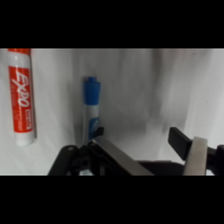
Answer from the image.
Query: Let me know the depth of the red pen located at (21, 97). (Unit: mm) Answer in a sentence.
Result: It's about 121 mm away.
Query: Give me the depth of the blue pen located at (91, 107). (Unit: mm) Tell me briefly.
Result: Around 137 mm.
Query: Measure how far the red pen located at (21, 97) and pixel (121, 98) are from each other. (Unit: mm) Tell me briefly.
Result: Approximately 103 mm.
Query: Estimate how far from the lens pixel (162, 70) is. (Unit: mm) Tell me briefly.
Result: Estimated at 142 mm.
Query: depth from camera for pixel (5, 106)
(Unit: mm) Answer in a sentence.
Result: It's 125 mm away.
Query: Give me the depth of pixel (140, 105). (Unit: mm) Tell me briefly.
Result: About 150 mm from the camera.
